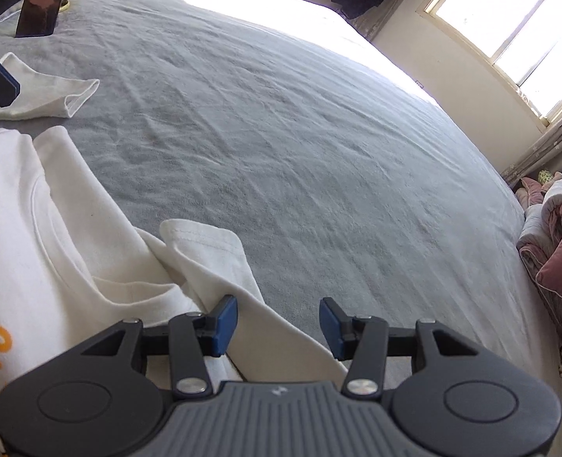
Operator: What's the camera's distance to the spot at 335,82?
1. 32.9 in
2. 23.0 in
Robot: 2
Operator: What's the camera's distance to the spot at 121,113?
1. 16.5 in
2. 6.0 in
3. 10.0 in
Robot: 3
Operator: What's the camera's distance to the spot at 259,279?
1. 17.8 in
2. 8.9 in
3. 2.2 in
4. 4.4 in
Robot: 2
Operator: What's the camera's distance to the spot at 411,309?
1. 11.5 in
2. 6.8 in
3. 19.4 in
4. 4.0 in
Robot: 1
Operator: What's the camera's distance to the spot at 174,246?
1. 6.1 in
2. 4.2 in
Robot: 1
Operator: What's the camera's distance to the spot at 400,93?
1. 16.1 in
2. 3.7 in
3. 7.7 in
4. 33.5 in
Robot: 4
